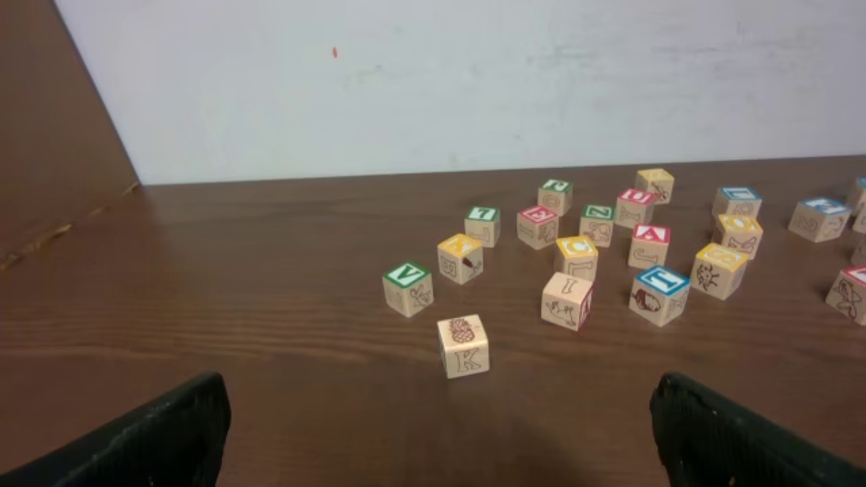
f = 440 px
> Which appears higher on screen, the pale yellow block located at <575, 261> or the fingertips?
the pale yellow block located at <575, 261>
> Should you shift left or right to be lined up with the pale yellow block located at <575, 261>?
right
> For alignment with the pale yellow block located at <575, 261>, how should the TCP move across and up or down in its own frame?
right by 4.6 in and down by 4.0 in
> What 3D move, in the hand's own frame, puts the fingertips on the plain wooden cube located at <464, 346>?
right by 0.8 in, down by 4.6 in and forward by 6.3 in
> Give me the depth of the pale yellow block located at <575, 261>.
14.5 in
